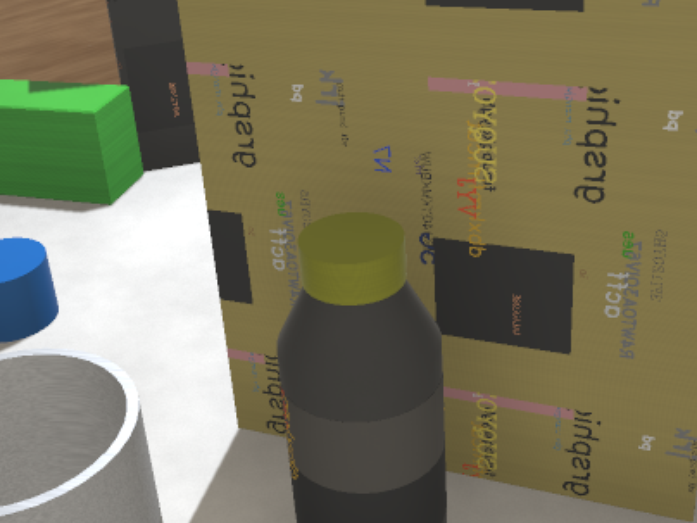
### Work out how far the bottle @ x=363, y=409 is from the camera's viewpoint.
Approx. 11.7 in

### Give me the depth of the mug @ x=7, y=456.
Approx. 11.8 in

### closest to cam between the box @ x=485, y=100 and the block @ x=35, y=138?
The box

### In terms of distance to the camera, which is greater: the surface at x=263, y=418 or the surface at x=485, y=239?
The surface at x=263, y=418

### Where along the depth axis is the surface at x=69, y=456, counting from the camera?
Approx. 12.0 in

### If I'm looking through this camera, how far away is the surface at x=549, y=359?
Approx. 13.4 in

### Please tell me the depth of the surface at x=318, y=451 as seen from the camera.
Approx. 12.2 in

